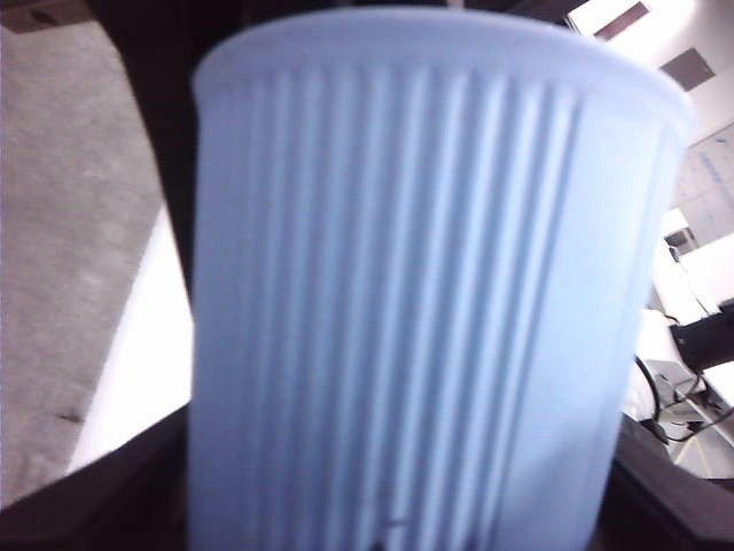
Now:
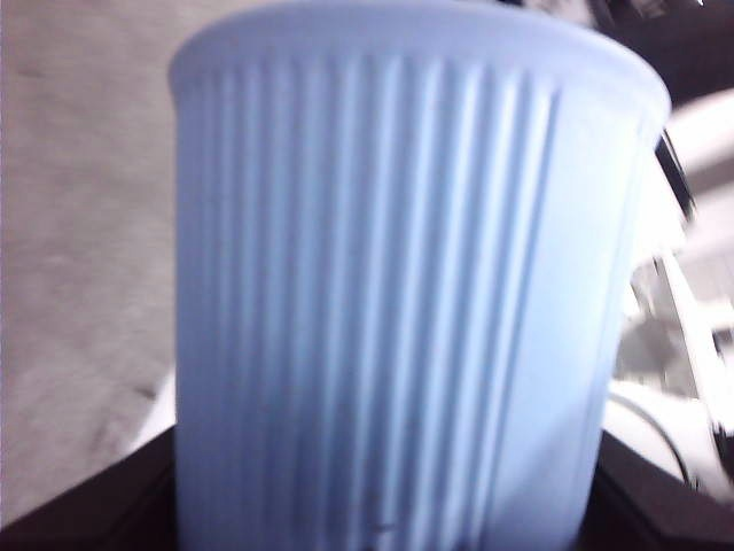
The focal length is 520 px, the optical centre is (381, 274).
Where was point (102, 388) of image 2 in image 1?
[19, 422]
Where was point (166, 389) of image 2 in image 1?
[93, 410]
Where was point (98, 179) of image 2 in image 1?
out of view
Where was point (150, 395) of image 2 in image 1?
[75, 420]
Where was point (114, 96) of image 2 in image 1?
out of view
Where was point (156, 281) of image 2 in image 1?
[60, 302]
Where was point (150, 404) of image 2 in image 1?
[77, 429]
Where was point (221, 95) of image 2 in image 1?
moved
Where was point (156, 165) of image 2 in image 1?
[38, 181]
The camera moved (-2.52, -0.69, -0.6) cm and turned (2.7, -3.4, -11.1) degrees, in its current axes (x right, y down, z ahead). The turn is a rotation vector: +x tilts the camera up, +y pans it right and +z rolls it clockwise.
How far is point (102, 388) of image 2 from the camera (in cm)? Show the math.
Match in image 1: (19, 422)
Lens distortion: small
Without the rotation = (19, 422) rotated by (-2.7, 3.4, 11.1) degrees = (36, 374)
Disparity in x = 36 - 102 = -66 px
Pixels from centre = 36 - 381 = -345 px
Depth = (focal length · move right - pixels from centre · move ahead) / disparity = (520 · (-2.52) - (-345) · (-0.6)) / (-66) = (-1310.4 - 207) / (-66) = -1517.4 / (-66) = 23.0 cm
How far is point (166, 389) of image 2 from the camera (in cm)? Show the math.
Match in image 1: (93, 410)
Lens distortion: small
Without the rotation = (93, 410) rotated by (-2.7, 3.4, 11.1) degrees = (107, 377)
Disparity in x = 107 - 166 = -59 px
Pixels from centre = 107 - 381 = -274 px
Depth = (focal length · move right - pixels from centre · move ahead) / disparity = (520 · (-2.52) - (-274) · (-0.6)) / (-59) = (-1310.4 - 164.4) / (-59) = -1474.8 / (-59) = 25.0 cm
